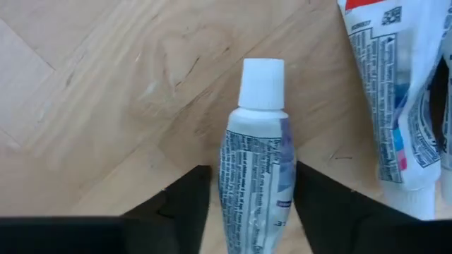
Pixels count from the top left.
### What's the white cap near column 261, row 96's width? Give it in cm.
Around 1.5 centimeters.

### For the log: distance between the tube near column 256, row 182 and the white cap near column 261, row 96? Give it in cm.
Around 3.0 centimeters.

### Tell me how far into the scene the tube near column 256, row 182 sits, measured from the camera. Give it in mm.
Around 81 millimeters.

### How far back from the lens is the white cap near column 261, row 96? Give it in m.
Around 0.079 meters.

